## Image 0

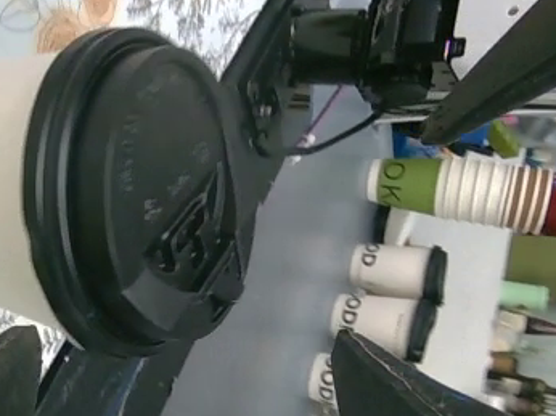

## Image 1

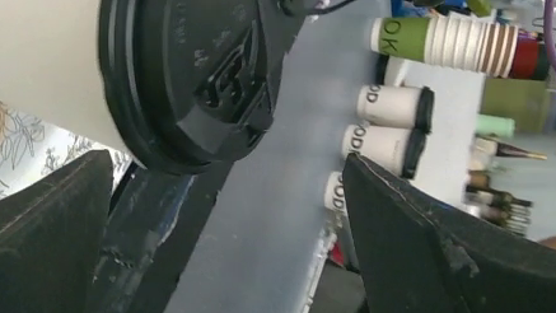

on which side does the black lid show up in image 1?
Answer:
Left
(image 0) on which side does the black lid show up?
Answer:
Left
